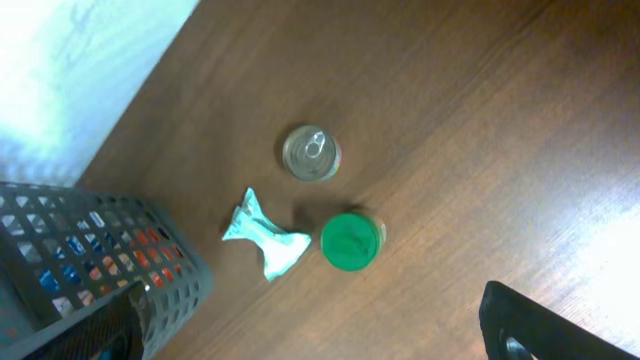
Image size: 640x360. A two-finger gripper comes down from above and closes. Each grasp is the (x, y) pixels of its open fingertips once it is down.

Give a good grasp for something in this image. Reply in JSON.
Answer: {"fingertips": [[309, 186], [322, 123]]}

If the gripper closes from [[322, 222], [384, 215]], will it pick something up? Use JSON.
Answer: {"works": true}

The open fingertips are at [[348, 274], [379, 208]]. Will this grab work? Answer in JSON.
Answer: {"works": true}

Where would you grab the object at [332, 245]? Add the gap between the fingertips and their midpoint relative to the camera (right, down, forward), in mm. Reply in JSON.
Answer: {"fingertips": [[331, 210], [377, 265]], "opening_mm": 86, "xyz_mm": [45, 71, 395]}

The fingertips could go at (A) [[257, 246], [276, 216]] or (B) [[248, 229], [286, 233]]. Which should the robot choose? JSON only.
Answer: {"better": "A", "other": "too_narrow"}

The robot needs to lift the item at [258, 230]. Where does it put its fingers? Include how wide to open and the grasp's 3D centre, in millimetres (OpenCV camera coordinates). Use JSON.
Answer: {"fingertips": [[257, 249], [276, 213]], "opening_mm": 62, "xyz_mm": [-72, 76, 471]}

